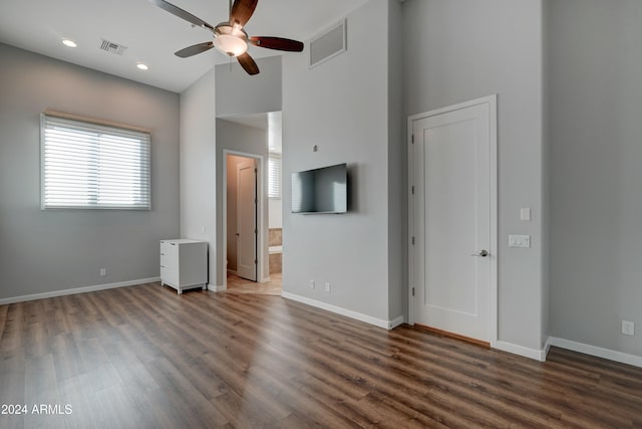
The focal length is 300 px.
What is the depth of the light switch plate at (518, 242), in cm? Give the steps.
Opposite edges: (508, 241), (530, 241)
Real span ≈ 20.7 cm
Apparent span = 530 − 508 = 22 px
Depth = focal length × real span / apparent span = 300 × 20.7 / 22 = 282.3 cm
